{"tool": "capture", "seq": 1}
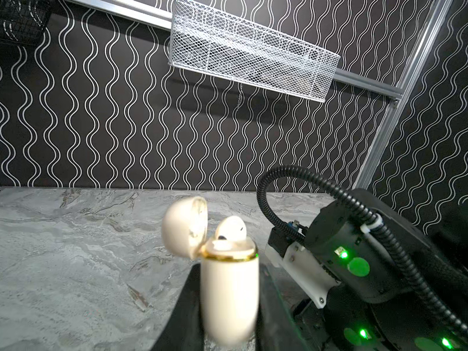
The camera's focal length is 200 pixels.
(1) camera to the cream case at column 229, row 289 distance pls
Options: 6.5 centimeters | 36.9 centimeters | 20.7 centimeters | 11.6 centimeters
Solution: 6.5 centimeters
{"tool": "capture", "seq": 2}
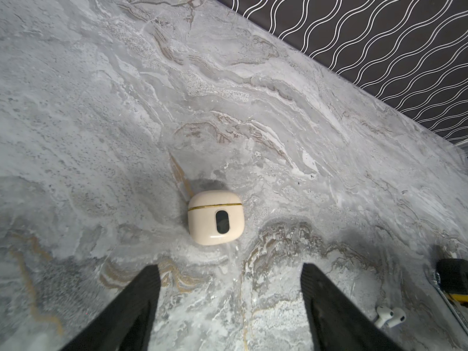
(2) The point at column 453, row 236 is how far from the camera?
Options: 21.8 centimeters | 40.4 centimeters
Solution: 40.4 centimeters
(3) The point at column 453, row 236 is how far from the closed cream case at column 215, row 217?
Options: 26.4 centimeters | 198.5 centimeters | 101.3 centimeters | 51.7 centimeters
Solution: 51.7 centimeters
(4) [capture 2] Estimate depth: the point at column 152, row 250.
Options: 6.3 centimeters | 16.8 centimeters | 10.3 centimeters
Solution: 16.8 centimeters
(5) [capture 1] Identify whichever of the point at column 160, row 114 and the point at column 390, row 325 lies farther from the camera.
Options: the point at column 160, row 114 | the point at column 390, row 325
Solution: the point at column 160, row 114
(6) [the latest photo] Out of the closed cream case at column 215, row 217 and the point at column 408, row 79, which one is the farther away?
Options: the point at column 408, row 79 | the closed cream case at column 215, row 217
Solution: the point at column 408, row 79
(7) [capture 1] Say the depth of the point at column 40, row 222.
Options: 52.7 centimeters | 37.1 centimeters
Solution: 37.1 centimeters
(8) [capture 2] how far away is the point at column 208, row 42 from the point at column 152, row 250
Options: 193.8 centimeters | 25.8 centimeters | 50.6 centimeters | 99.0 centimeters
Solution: 25.8 centimeters
